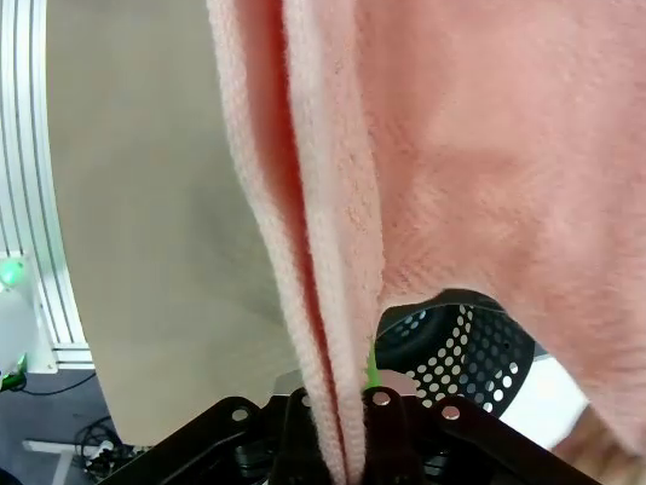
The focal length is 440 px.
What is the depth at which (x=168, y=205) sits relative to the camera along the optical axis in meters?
0.525

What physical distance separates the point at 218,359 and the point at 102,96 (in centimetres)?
39.8

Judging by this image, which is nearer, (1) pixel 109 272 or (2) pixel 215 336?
(1) pixel 109 272

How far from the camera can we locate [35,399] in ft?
5.265

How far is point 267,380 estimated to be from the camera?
64.8cm

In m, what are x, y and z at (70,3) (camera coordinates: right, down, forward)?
(-0.304, -0.286, 0.408)

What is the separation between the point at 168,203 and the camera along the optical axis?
0.524 meters

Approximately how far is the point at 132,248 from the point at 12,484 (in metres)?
2.371

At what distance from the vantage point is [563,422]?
89.0 cm

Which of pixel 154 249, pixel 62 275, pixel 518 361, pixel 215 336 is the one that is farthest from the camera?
pixel 62 275

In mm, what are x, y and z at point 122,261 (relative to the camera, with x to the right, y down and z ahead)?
(-264, 26, 537)

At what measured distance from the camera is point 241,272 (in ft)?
1.890

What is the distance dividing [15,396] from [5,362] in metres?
1.477

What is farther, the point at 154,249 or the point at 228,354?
the point at 228,354

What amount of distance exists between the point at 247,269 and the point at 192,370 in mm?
186

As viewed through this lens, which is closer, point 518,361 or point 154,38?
point 154,38

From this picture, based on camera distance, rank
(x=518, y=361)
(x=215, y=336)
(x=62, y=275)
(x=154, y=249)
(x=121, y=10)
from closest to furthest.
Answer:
(x=121, y=10) → (x=518, y=361) → (x=154, y=249) → (x=215, y=336) → (x=62, y=275)

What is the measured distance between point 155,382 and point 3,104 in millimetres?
505

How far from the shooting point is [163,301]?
56.9 cm

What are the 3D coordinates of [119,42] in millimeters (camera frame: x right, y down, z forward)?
(-242, -234, 442)

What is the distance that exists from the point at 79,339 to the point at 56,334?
0.153ft

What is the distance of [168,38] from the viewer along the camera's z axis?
0.453 meters

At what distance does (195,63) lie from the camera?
47.0cm
